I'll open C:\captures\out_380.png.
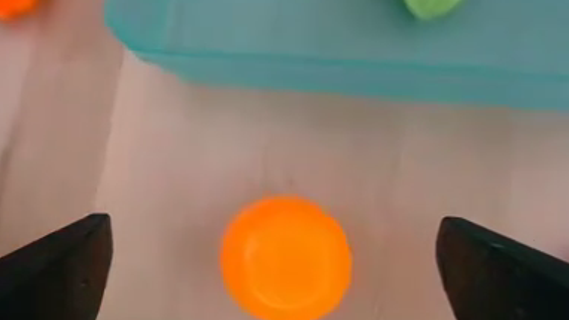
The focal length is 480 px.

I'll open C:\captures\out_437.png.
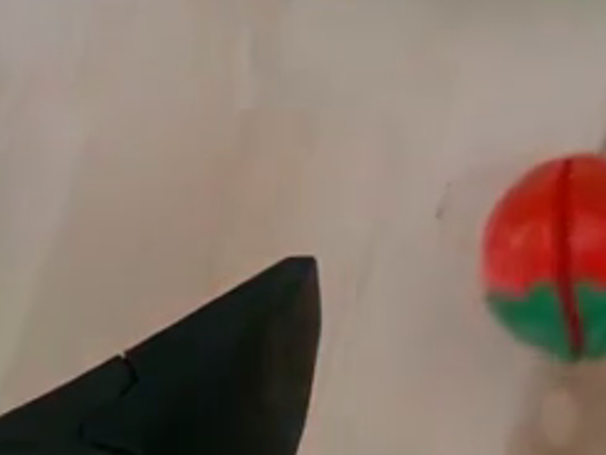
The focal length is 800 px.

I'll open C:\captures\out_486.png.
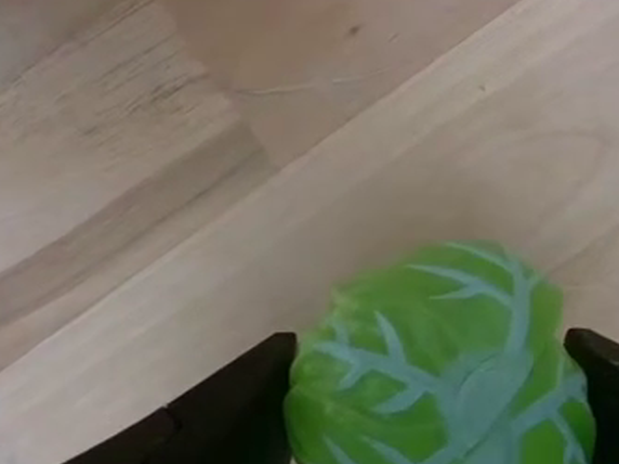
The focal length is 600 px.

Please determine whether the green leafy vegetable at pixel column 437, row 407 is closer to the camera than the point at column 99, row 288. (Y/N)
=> Y
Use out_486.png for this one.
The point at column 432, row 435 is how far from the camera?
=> ~70 mm
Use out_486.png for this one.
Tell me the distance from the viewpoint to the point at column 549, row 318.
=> ~75 mm
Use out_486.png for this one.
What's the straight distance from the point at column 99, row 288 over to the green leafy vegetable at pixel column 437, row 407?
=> ~71 mm
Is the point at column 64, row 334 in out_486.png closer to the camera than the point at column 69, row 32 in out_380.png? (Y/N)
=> Y
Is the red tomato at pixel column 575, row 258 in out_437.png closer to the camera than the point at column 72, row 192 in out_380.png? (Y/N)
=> Y
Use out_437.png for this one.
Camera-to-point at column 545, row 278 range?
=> ~151 mm
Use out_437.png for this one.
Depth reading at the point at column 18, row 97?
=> ~247 mm
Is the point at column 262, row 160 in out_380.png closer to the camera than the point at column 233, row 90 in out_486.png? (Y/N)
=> N
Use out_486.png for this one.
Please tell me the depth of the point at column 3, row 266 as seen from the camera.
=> ~117 mm
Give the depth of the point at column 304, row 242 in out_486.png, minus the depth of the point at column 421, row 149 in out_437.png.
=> -97 mm
